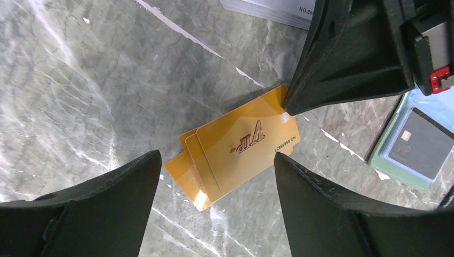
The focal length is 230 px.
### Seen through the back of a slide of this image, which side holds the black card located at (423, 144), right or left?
Left

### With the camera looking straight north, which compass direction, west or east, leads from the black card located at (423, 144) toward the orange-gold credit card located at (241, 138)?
West

